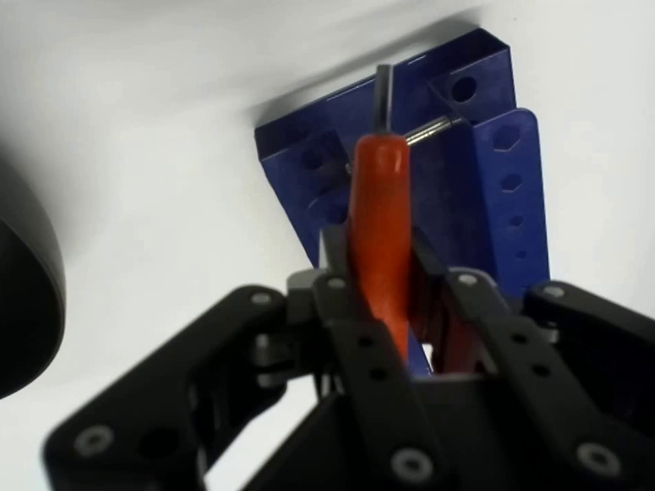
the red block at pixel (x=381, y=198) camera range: 5.9 in
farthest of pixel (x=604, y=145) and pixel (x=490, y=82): Pixel (x=604, y=145)
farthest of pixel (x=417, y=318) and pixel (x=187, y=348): Pixel (x=417, y=318)
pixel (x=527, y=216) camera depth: 9.8 in
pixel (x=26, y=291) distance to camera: 10.6 in
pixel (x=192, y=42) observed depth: 9.5 in
